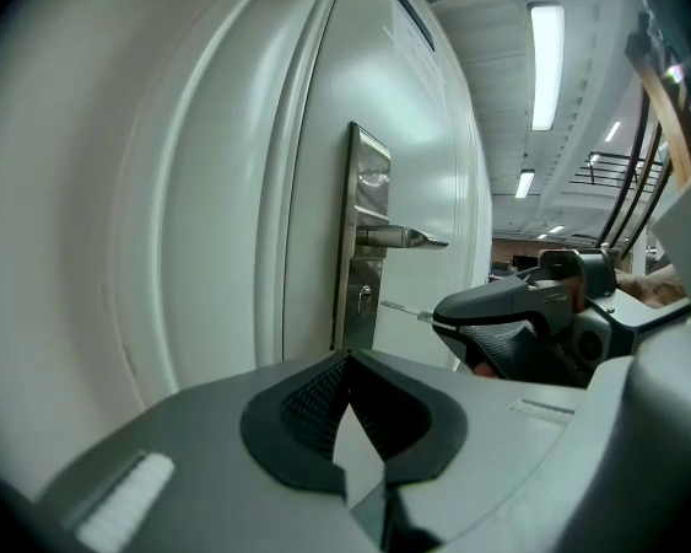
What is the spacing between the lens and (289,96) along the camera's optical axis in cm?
10.1

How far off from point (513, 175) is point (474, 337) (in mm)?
3825

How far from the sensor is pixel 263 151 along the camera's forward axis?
0.323 feet

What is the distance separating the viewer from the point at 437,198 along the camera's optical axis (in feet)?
1.190

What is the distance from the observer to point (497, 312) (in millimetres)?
118

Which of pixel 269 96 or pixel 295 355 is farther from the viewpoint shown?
pixel 295 355

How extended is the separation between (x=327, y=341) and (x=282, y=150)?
6.77 inches

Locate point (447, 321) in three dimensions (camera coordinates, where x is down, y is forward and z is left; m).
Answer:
(0.037, 0.137, -0.082)

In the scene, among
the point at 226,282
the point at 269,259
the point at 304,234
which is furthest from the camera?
the point at 304,234

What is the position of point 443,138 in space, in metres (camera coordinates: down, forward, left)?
(-0.354, 0.370, -0.255)

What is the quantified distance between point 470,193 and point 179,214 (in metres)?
0.971

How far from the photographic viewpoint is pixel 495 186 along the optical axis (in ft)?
8.996

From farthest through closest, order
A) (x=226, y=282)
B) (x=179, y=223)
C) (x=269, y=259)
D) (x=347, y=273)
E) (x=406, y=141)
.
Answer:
(x=406, y=141) > (x=347, y=273) > (x=269, y=259) > (x=226, y=282) > (x=179, y=223)

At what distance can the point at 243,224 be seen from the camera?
0.326ft

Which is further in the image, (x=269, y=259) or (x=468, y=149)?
(x=468, y=149)

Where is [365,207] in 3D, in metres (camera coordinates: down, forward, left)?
(-0.070, 0.179, -0.020)

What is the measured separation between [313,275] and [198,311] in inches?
3.65

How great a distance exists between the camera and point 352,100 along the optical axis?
150 millimetres

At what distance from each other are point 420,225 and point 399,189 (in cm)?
9.5

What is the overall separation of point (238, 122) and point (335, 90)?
121 mm

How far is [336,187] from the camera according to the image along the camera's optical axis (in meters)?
0.159

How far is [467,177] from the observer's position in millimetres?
620
